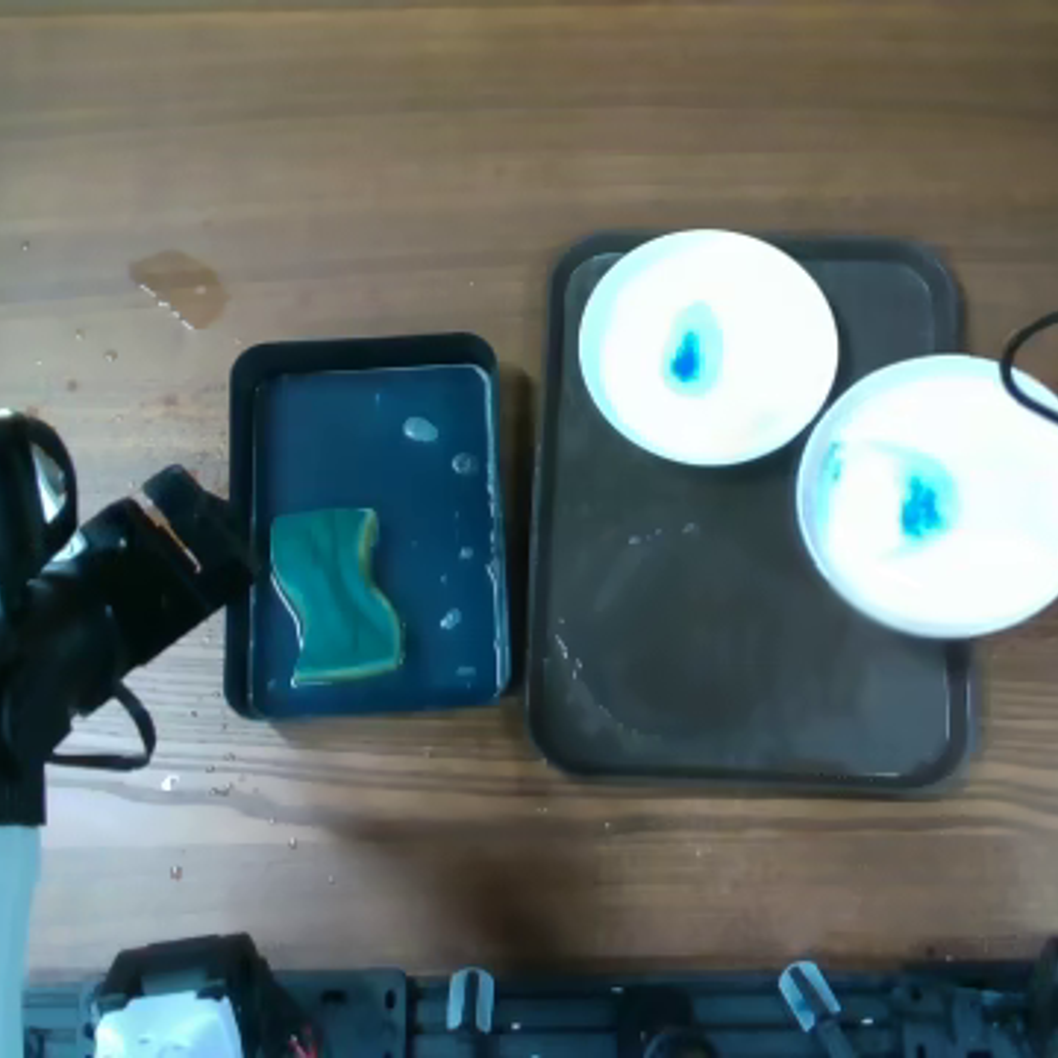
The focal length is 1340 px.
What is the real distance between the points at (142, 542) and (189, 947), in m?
0.242
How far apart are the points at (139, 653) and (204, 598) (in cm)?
4.1
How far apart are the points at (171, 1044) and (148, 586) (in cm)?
22.2
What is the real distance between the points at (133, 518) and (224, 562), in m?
0.046
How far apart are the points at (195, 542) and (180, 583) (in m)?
0.025
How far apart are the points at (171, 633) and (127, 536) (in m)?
0.048
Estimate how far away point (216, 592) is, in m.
0.626
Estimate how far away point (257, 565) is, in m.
0.628
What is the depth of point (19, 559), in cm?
50.9
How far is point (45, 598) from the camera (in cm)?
54.4
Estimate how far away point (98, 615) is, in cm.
56.5
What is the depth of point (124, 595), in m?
0.595
